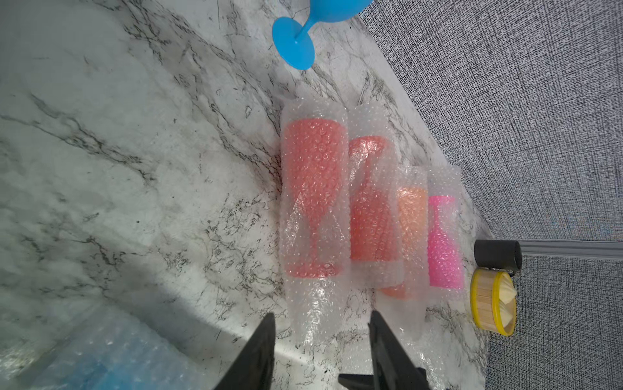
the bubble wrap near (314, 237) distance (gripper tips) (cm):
14.6
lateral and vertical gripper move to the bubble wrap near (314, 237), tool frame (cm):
left: 0.4, down: 5.7
